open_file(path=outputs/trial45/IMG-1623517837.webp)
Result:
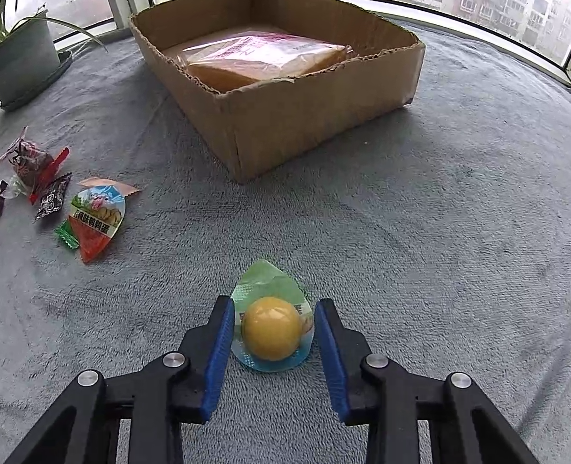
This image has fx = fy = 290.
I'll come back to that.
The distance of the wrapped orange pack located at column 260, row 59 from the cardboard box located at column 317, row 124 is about 2.3 inches.
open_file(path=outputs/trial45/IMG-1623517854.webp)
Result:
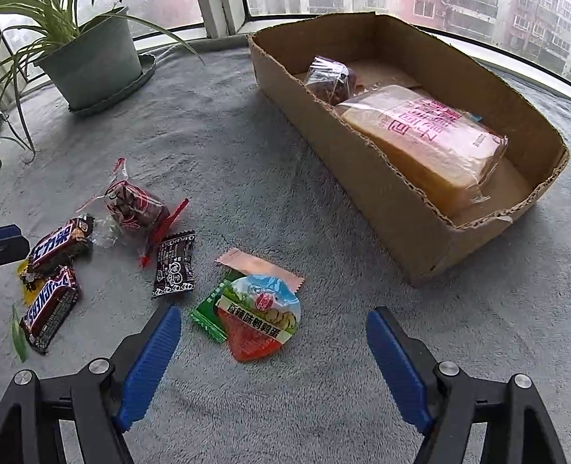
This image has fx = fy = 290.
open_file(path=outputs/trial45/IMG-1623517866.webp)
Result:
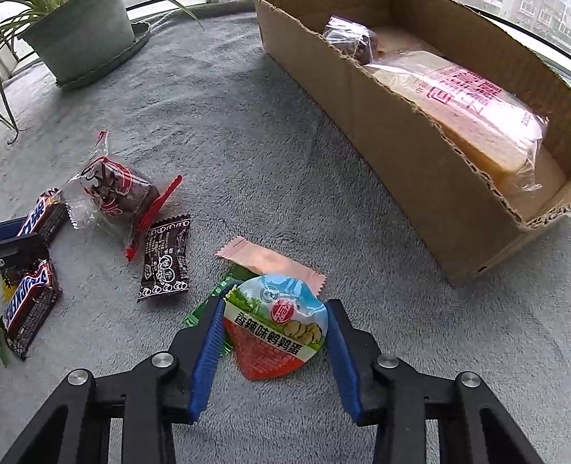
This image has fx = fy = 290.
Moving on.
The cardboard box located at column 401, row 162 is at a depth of 4.8 inches.
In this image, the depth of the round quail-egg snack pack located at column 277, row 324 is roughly 4.3 inches.
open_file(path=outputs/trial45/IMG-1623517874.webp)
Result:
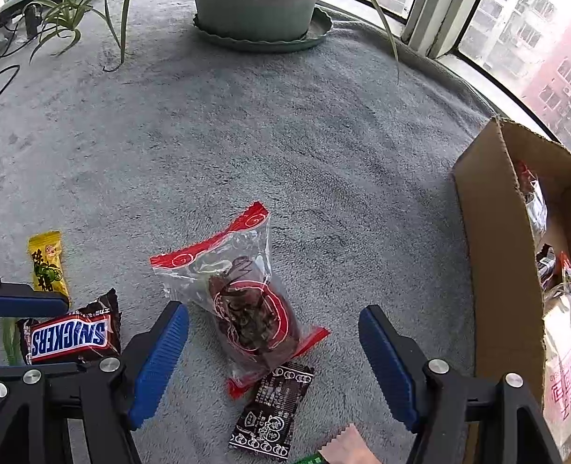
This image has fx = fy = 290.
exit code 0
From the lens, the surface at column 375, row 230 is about 6.7 inches away.
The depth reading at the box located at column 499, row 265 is 5.2 inches.
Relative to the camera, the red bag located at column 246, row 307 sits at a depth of 4.1 inches.
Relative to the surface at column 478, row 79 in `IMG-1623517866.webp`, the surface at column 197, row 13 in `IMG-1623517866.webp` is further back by 6.3 inches.
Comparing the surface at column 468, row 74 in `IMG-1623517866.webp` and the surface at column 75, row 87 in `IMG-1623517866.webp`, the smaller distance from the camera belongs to the surface at column 468, row 74 in `IMG-1623517866.webp`.
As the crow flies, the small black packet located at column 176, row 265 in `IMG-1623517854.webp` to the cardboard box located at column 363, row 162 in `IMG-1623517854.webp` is 4.9 inches.
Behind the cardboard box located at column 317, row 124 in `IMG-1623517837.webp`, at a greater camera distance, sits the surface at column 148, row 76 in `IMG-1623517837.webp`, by 3.5 inches.
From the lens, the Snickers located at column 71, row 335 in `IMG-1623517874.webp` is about 4.2 inches away.
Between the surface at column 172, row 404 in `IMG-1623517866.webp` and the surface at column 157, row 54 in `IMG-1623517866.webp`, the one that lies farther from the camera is the surface at column 157, row 54 in `IMG-1623517866.webp`.
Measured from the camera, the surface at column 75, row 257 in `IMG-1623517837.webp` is 5.7 inches away.
